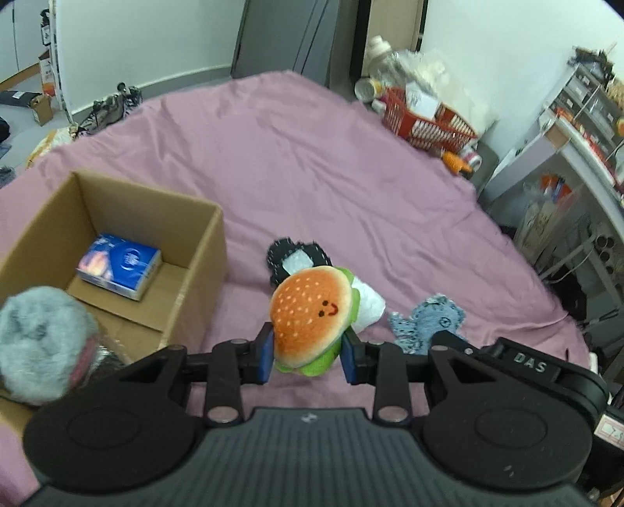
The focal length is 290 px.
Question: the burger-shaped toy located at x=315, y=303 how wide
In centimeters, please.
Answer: ~3.6 centimeters

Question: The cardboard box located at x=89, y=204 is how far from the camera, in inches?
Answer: ~8.1 inches

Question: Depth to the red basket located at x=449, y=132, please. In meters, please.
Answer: ~0.503 meters

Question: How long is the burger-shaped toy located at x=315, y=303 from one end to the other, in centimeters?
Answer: ~5.1 centimeters

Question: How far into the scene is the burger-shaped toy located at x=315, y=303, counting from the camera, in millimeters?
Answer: ~125 millimeters

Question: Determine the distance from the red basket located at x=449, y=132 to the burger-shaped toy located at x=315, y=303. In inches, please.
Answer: ~21.6 inches

